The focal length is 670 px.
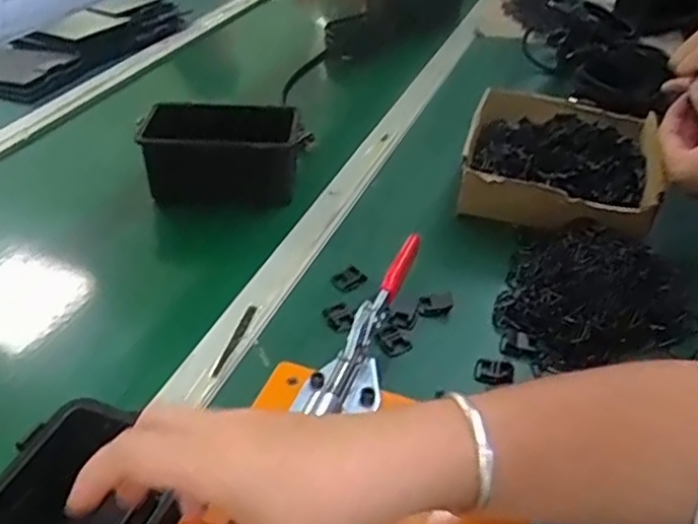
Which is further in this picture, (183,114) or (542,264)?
(183,114)

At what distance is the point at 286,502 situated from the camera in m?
0.269

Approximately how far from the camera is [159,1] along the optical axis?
3.666ft

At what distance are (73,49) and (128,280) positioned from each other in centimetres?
84.0

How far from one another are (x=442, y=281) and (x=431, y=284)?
0.45 inches

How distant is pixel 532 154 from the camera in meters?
0.784

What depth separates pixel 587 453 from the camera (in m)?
0.348

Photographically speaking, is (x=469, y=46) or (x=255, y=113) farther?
(x=469, y=46)

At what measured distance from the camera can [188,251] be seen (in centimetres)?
83.5

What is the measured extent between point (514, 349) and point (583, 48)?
62.8cm

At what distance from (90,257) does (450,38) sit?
1.058m

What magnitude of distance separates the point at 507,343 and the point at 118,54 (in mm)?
756

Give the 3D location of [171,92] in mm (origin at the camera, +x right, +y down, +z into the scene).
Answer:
(-492, -469, 1871)

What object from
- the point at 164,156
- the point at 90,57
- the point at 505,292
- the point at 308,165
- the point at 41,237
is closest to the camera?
the point at 505,292

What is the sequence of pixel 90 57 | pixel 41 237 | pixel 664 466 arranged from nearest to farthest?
pixel 664 466 < pixel 90 57 < pixel 41 237

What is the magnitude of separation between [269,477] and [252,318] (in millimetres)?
336

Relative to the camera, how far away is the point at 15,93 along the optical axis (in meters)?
0.901

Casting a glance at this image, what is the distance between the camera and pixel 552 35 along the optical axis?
1106 millimetres

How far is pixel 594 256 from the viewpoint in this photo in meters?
0.630

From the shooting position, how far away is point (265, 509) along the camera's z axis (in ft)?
0.882

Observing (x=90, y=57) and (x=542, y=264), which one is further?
(x=90, y=57)

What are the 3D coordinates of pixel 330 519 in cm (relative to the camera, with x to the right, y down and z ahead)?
(-0.7, 10.2, 26.7)

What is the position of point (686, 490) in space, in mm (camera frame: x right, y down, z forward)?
(170, 116, 340)
